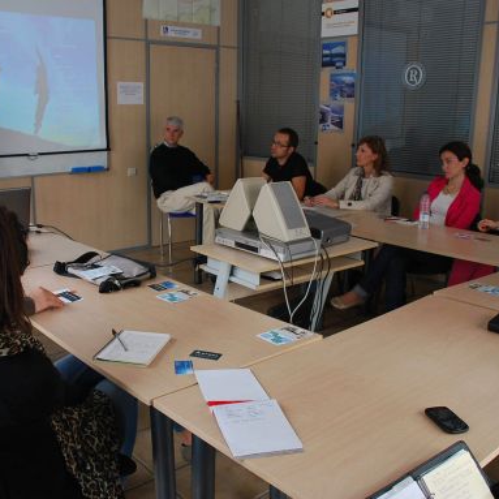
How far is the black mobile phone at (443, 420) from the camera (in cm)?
152.7
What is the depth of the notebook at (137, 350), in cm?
196.4
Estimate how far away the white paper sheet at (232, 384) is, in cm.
171.4
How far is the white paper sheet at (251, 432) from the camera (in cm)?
148.6
